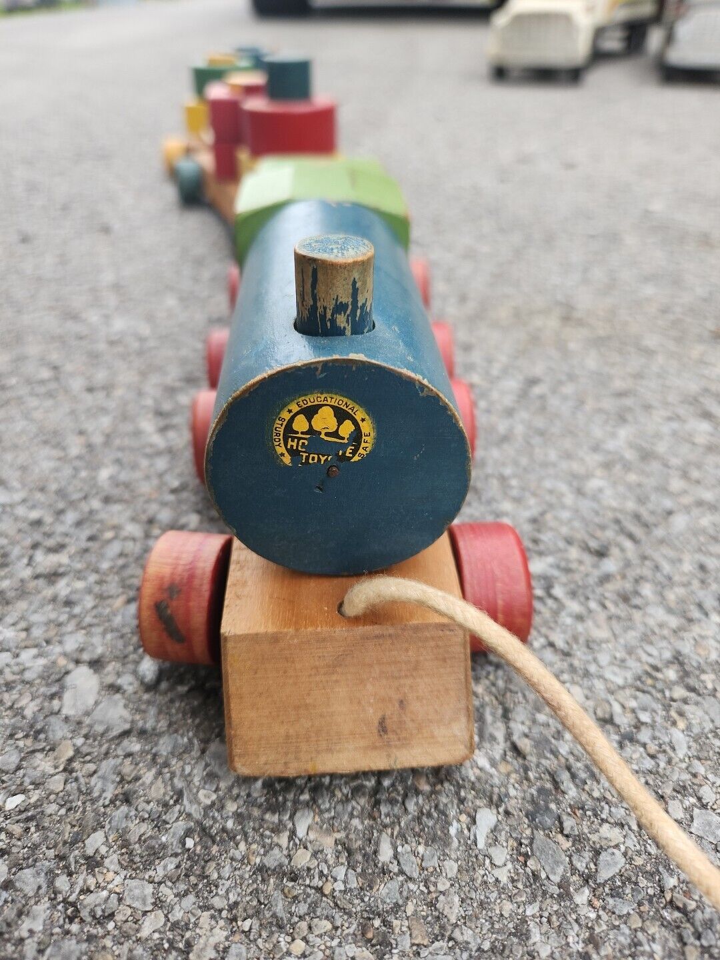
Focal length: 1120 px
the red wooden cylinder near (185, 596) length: 0.04 m
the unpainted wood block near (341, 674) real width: 0.05 m
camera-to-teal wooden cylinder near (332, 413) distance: 0.28 m
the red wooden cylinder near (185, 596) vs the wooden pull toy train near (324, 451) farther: the red wooden cylinder
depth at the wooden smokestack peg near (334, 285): 0.28 m
